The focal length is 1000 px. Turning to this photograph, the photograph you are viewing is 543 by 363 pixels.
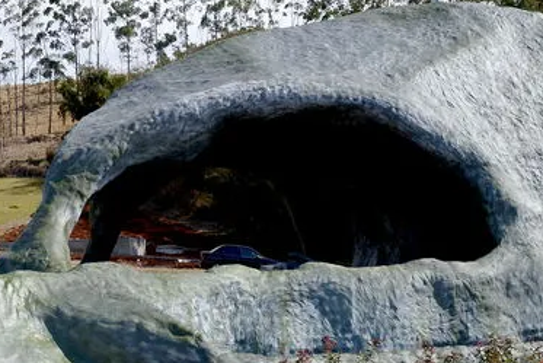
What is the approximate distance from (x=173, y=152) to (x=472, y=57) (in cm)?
421

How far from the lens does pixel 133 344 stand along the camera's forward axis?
30.9 ft

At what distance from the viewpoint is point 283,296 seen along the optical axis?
33.5ft

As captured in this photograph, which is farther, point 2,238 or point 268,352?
point 2,238

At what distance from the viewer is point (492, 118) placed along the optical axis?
12575 millimetres

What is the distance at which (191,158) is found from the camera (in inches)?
465

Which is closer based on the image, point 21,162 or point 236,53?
point 236,53

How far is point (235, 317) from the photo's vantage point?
32.8 ft

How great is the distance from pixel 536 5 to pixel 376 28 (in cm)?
2881

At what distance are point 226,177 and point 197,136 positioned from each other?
25.0 metres

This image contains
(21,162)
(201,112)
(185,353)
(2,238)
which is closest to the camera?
(185,353)

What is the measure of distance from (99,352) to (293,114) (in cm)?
391

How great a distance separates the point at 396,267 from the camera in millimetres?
10815

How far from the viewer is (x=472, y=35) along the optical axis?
1324cm

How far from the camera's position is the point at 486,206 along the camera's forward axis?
11842 millimetres

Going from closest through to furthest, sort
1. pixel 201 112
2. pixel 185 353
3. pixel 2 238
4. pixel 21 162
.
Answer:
1. pixel 185 353
2. pixel 201 112
3. pixel 2 238
4. pixel 21 162

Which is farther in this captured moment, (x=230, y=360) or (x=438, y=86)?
(x=438, y=86)

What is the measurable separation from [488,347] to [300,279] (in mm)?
1976

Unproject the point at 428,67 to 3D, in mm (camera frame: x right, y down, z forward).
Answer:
(1950, -1419, 12527)

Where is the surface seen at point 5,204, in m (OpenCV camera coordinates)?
(-11.16, 0.99, 41.26)

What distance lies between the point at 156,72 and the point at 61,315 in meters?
3.85

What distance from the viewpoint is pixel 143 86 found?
1202 cm

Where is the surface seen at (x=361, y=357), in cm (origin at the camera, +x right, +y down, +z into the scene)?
(86, 169, 990)
